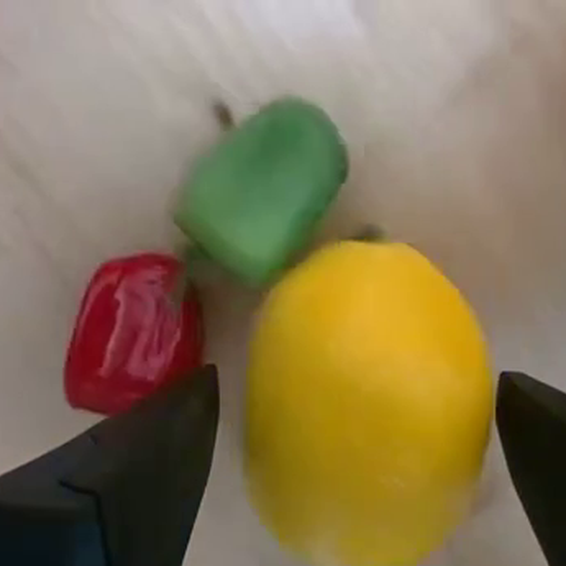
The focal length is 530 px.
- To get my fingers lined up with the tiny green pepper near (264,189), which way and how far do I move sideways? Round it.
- 2 centimeters to the left.
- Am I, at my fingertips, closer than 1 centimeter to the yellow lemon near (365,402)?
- No.
